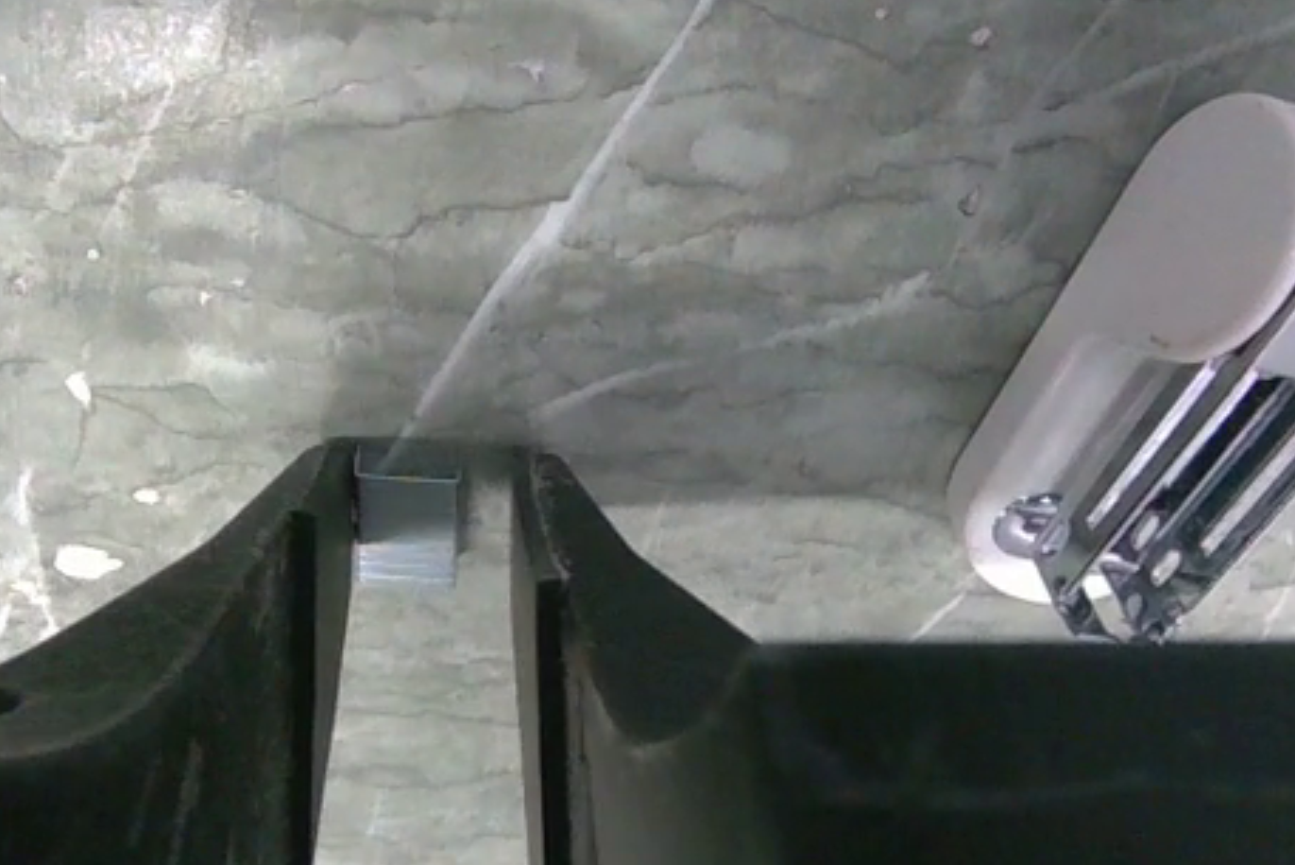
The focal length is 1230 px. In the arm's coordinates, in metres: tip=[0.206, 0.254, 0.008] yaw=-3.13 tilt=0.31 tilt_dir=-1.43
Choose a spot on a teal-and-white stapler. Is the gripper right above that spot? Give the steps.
Teal-and-white stapler: at (1211, 361)
Where the gripper would land: (431, 480)
Offset right in the image: about 0.078 m
Offset up in the image: about 0.029 m
Image right, in the arm's axes = (cos(yaw), sin(yaw)) = (cos(-3.13), sin(-3.13)) = (-1.000, -0.012)
Image up, in the arm's axes = (-sin(yaw), cos(yaw)) = (0.012, -1.000)
Move = offset right * image right + offset up * image up = 0.078 * (-1.000, -0.012) + 0.029 * (0.012, -1.000) = (-0.078, -0.030) m
Goal = tip + move = (0.206, 0.254) + (-0.078, -0.030) = (0.128, 0.224) m
Distance to move = sqrt((-0.078)^2 + (-0.030)^2) = 0.084 m
Lined up (within 0.02 m)? 0.084 >= 0.02, so no
